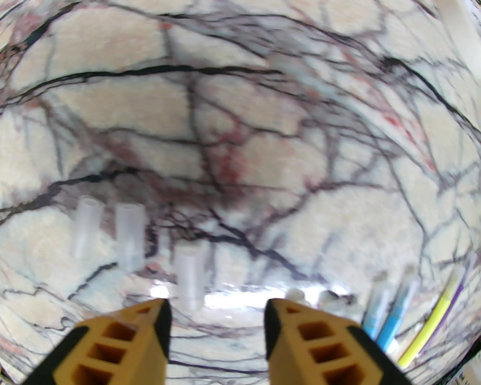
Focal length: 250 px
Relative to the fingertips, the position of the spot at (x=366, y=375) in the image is lower.
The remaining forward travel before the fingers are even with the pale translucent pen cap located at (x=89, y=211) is 4.3 cm.
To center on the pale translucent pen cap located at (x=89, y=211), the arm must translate left.
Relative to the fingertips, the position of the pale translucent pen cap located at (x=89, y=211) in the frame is higher.
